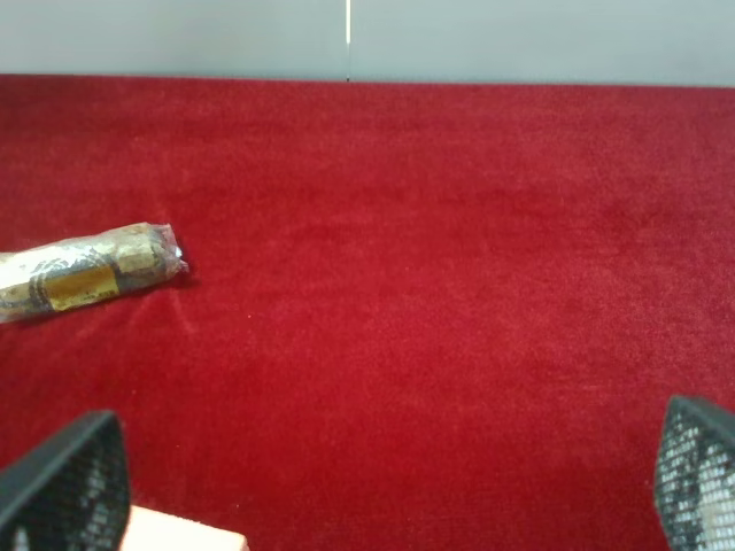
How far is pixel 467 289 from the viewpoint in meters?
0.489

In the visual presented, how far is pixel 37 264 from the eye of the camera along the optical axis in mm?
454

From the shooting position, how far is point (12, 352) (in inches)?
17.48

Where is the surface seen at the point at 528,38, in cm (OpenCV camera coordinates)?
(14.7, -22.0, 65.3)

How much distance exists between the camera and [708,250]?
1.716ft

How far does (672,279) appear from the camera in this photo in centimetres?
50.2

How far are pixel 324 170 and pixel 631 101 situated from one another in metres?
0.298

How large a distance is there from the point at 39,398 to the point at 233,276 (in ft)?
0.471

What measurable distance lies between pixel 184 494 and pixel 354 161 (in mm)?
303

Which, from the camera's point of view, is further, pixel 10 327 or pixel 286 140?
pixel 286 140

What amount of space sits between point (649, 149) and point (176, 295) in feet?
1.343

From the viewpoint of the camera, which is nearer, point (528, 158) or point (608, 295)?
point (608, 295)

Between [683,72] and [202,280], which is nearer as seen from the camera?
[202,280]

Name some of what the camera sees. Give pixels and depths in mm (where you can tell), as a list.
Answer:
- clear-wrapped brownish snack packet (86, 274)
- red velvety tablecloth (459, 288): 489 mm

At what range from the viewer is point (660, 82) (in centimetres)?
68.8

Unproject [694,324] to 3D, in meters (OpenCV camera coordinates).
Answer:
(0.218, 0.032, 0.474)

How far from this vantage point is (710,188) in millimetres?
571

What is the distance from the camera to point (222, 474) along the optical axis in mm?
393
